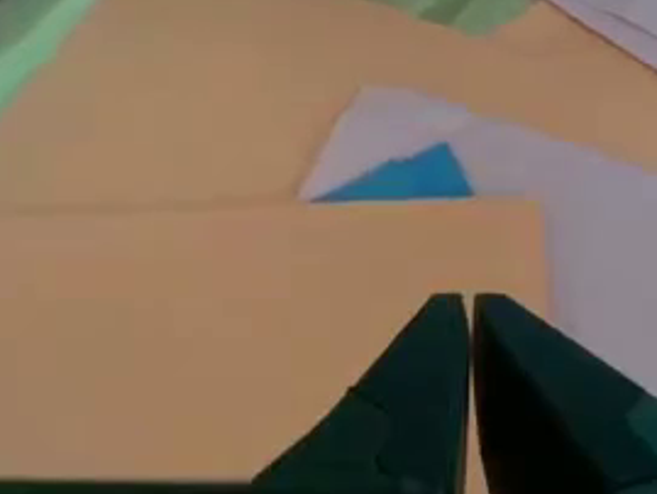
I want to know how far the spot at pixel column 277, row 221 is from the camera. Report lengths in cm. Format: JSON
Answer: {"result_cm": 31.5}
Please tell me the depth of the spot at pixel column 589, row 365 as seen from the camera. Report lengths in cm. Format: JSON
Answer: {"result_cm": 8.0}
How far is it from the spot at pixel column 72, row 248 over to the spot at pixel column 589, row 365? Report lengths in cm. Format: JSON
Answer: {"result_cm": 28.1}
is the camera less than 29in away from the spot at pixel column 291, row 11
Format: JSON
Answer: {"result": true}
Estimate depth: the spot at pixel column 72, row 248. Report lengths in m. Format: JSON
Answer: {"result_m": 0.329}
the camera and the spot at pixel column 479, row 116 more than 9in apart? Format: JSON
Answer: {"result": true}
